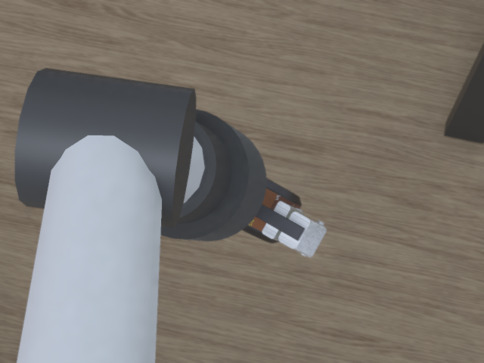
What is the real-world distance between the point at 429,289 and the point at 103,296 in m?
1.477

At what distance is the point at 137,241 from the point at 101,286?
27mm

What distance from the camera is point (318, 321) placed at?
1.663 m

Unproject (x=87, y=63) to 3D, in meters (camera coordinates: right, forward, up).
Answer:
(-0.319, 1.885, 0.244)

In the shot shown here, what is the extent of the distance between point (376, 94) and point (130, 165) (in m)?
1.585

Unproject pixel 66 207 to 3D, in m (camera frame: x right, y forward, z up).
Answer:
(-0.060, 0.313, -0.009)

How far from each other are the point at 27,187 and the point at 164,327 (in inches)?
52.37

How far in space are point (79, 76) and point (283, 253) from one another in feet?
4.528

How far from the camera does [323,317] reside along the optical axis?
5.469 ft

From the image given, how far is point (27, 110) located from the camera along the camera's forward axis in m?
0.340

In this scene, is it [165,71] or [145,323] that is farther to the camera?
[165,71]

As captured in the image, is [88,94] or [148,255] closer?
[148,255]

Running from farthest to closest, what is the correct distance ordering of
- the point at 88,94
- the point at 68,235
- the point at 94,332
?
the point at 88,94 → the point at 68,235 → the point at 94,332

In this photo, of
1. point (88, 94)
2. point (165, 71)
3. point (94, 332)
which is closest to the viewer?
point (94, 332)

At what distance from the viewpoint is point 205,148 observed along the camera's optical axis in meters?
0.430

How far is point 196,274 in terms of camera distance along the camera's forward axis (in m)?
1.695

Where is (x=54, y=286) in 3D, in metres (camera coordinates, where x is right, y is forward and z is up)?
(-0.059, 0.286, -0.033)

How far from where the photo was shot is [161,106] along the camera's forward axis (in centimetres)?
34.3

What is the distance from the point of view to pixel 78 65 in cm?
188.2

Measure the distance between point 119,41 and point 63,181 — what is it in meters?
1.624

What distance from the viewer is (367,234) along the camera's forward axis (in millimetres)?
1740

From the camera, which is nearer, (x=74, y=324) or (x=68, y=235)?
(x=74, y=324)

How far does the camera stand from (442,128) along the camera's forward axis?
1845mm
